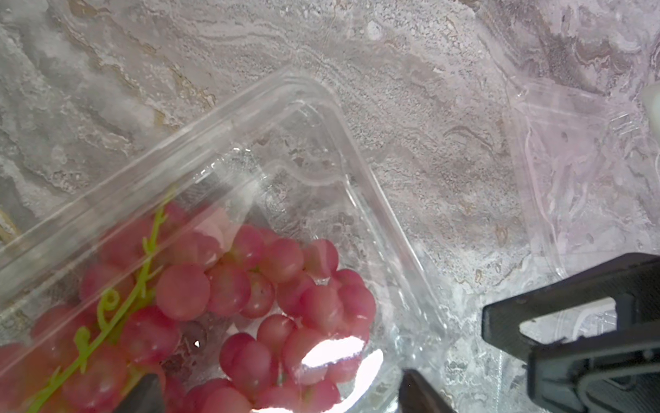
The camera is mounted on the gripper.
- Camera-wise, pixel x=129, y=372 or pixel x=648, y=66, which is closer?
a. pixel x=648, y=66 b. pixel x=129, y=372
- b. pixel x=129, y=372
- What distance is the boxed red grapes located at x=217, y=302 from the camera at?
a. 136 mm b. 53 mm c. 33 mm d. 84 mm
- a. 136 mm
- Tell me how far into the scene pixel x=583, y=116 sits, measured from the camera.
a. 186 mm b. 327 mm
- b. 327 mm
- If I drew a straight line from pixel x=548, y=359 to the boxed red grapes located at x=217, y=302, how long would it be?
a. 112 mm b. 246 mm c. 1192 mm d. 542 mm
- a. 112 mm
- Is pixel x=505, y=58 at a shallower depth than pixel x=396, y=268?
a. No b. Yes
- a. No
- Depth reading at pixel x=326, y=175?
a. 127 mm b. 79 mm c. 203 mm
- c. 203 mm
